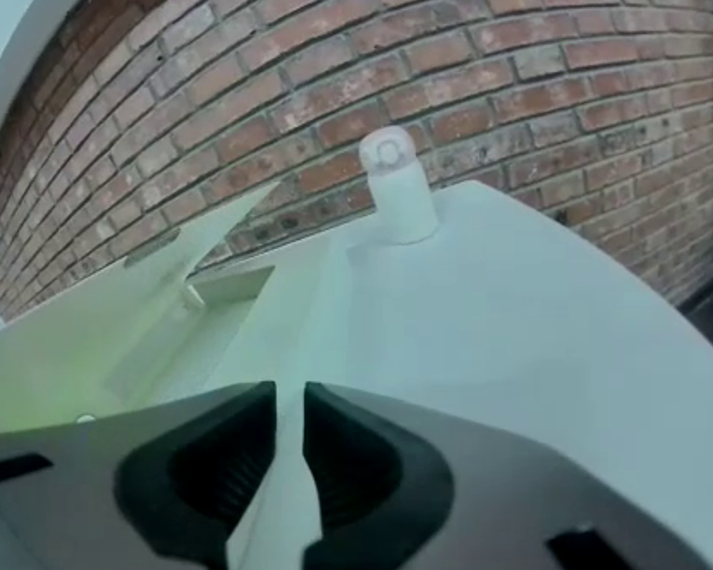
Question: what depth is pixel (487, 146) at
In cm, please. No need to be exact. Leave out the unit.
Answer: 40

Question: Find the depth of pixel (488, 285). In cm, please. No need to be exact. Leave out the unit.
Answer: 22

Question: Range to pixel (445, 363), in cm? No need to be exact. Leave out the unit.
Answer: 18

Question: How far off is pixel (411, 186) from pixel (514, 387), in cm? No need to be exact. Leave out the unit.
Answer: 22

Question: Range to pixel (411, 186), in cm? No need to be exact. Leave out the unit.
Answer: 28

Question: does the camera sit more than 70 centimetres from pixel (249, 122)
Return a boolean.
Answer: False

